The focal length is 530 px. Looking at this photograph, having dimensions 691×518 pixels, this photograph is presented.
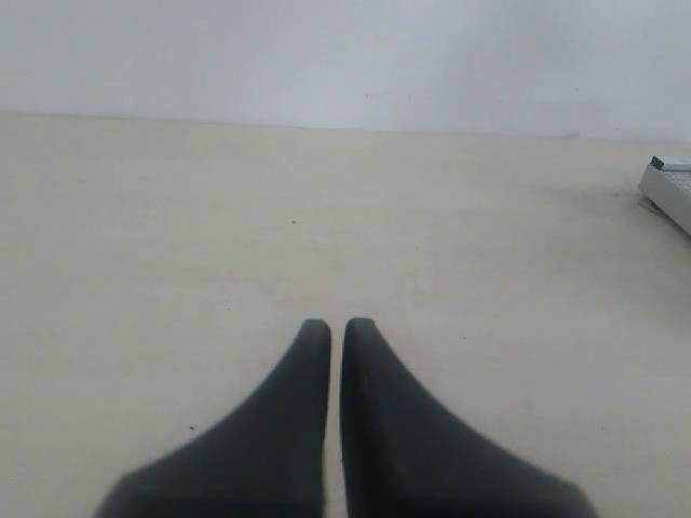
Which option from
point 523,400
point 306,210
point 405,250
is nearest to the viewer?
point 523,400

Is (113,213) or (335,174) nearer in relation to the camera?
(113,213)

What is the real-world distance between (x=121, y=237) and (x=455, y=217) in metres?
0.311

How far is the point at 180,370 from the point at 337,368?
0.852 feet

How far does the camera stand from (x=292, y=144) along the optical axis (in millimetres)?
656

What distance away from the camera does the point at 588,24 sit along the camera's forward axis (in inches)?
25.33

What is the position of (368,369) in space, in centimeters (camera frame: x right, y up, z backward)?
(0.4, -2.3, -9.1)

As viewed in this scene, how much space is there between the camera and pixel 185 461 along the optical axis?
0.061m

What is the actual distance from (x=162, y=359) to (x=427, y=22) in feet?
1.607

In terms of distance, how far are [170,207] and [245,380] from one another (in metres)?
0.232

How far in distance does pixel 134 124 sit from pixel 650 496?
0.638m

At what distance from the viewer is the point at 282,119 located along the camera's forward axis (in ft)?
2.275

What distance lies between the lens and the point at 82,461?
286mm

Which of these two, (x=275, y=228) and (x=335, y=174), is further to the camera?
(x=335, y=174)

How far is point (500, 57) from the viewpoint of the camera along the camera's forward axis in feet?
2.170

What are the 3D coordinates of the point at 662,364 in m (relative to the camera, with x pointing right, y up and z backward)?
(0.224, -0.091, -0.377)

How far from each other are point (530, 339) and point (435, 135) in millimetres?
386

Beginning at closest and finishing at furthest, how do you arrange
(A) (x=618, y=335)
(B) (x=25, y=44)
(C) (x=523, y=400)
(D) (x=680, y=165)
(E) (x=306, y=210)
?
1. (C) (x=523, y=400)
2. (A) (x=618, y=335)
3. (E) (x=306, y=210)
4. (D) (x=680, y=165)
5. (B) (x=25, y=44)

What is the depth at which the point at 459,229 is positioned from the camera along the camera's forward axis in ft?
1.676

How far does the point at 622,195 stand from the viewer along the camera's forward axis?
0.595 m

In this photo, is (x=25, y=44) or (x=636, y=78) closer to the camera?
(x=25, y=44)

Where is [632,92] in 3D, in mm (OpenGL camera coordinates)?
(373, 185, -695)

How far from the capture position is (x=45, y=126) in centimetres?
64.6
